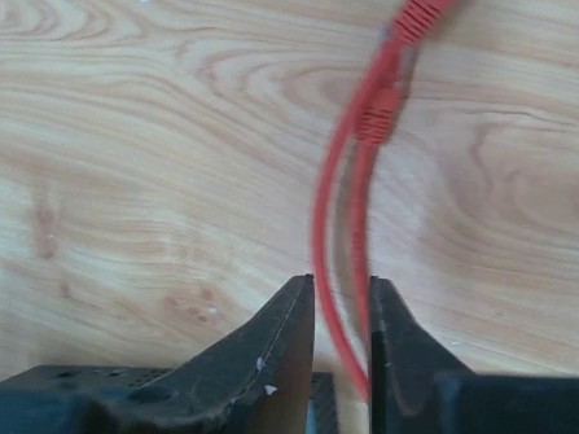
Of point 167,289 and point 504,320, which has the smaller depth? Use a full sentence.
Of point 167,289 and point 504,320, nearest the camera position is point 504,320.

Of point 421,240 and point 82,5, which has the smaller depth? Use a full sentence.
Of point 421,240 and point 82,5, nearest the camera position is point 421,240.

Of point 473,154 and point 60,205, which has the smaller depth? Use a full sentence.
Of point 473,154 and point 60,205, nearest the camera position is point 473,154.

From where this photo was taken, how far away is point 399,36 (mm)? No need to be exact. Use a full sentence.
In this image, the depth of point 399,36 is roughly 195 mm.

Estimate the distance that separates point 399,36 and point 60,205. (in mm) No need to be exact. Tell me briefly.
Straight-line distance, point 399,36 to point 60,205: 176 mm.

